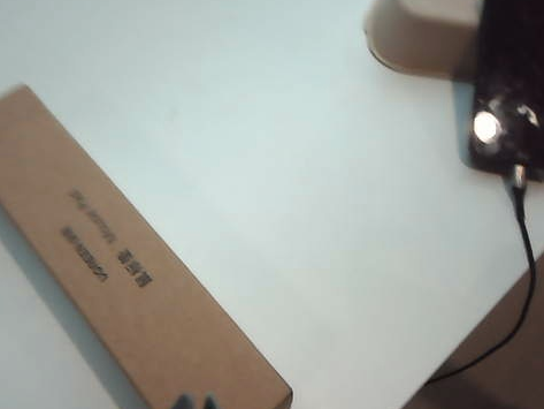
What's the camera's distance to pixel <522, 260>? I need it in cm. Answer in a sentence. The scene depth at pixel <522, 260> is 41.3 centimetres.
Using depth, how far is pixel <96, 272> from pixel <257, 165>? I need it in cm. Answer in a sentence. The Euclidean distance from pixel <96, 272> to pixel <257, 165> measures 17.4 centimetres.
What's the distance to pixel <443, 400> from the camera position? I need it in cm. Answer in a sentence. In camera coordinates, pixel <443, 400> has a depth of 108.4 centimetres.
